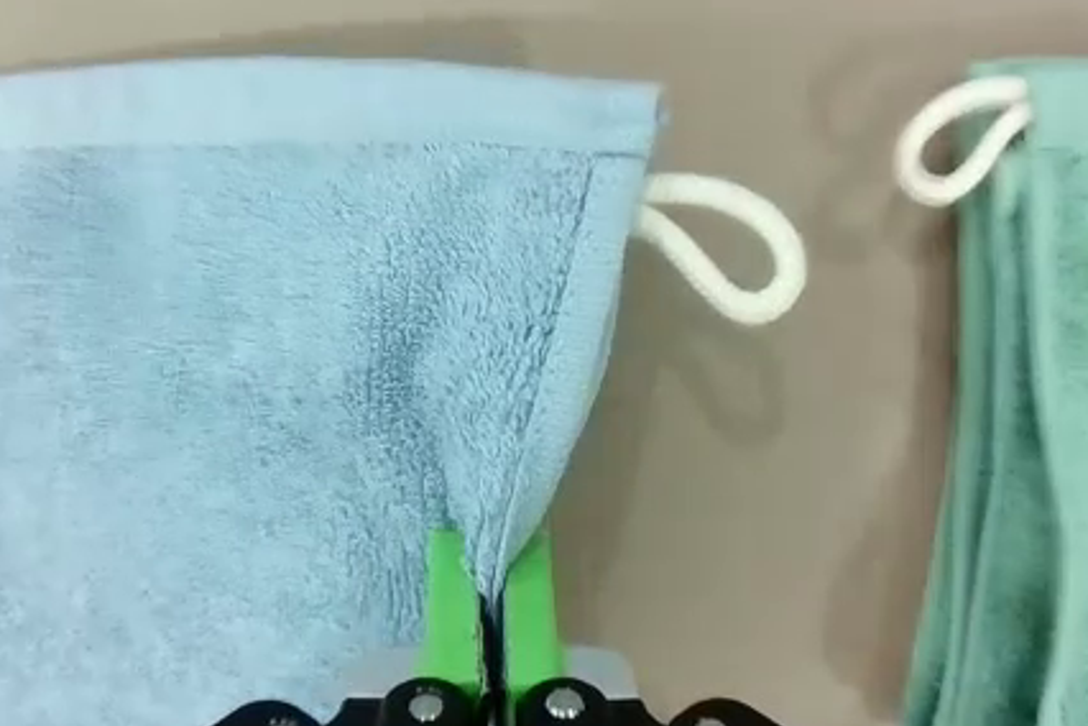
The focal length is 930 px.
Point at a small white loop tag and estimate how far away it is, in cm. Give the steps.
Pixel: (752, 308)
Endpoints: (684, 280), (763, 196)
Size in the image = √((763 − 684)² + (280 − 196)²) = 115 px
Real size ≈ 2.4 cm
Distance = focal length × real size / size in the image = 930 × 2.4 / 115 = 19.4 cm
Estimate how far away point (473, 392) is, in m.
0.153
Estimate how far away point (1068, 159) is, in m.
0.161
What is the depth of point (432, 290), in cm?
15.7
